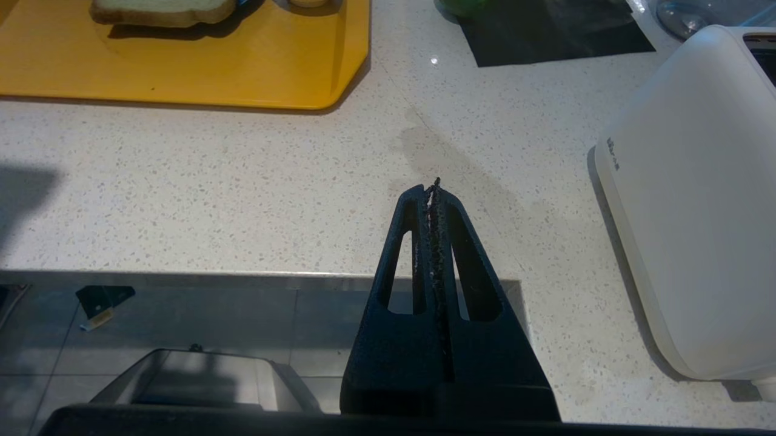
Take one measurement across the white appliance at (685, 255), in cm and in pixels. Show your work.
Physical span ~ 24.4 cm
Edge pixels: (685, 42), (685, 375)
Span in pixels = 375 - 42 = 333 px
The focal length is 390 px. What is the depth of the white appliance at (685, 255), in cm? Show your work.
Depth = focal length * physical span / span in pixels = 390 * 24.4 / 333 = 28.6 cm
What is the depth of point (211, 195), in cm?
35.0
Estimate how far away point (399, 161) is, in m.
0.387
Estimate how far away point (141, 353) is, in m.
1.071
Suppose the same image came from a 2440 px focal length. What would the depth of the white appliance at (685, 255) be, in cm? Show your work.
Depth = focal length * physical span / span in pixels = 2440 * 24.4 / 333 = 178.8 cm
